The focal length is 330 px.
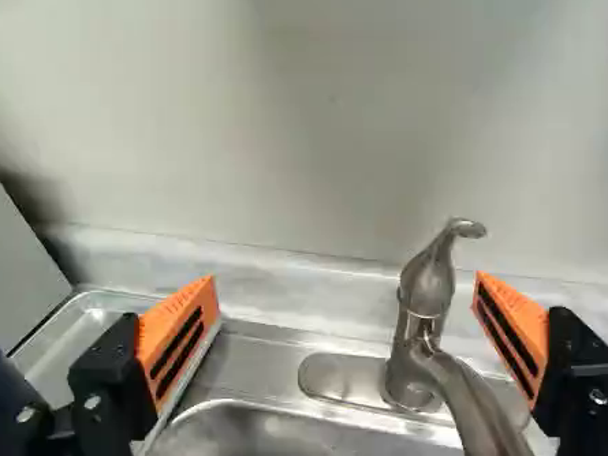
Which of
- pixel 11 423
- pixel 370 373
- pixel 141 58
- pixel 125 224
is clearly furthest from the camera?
pixel 125 224

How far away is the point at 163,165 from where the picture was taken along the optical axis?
0.422 metres

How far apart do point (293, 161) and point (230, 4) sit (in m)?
0.157

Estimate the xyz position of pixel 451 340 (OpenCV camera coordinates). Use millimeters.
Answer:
(196, 150, 424)

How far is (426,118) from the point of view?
11.56 inches

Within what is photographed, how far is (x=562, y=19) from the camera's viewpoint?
0.217m

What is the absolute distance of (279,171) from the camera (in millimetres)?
379

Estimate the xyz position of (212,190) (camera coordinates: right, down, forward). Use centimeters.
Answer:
(-11.3, -4.8, 42.6)

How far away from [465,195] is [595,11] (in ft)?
0.604

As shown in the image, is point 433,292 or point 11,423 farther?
point 433,292

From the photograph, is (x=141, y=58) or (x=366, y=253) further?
(x=366, y=253)

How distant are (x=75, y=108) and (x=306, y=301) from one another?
1.200ft

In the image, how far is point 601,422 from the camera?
0.090 metres

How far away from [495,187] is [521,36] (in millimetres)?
143

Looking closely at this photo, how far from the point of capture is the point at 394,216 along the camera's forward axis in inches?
14.72

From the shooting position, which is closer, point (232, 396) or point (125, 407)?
point (125, 407)

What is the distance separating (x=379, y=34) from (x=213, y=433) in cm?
47.9

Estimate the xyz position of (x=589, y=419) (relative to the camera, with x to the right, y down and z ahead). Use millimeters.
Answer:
(86, 58, 91)

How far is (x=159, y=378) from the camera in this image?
5.44 inches

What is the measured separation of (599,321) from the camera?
347 mm

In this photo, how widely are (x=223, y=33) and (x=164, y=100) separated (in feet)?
0.350

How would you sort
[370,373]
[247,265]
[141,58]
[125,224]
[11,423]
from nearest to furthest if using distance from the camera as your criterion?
[11,423] → [141,58] → [370,373] → [247,265] → [125,224]

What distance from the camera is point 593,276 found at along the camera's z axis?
0.347m
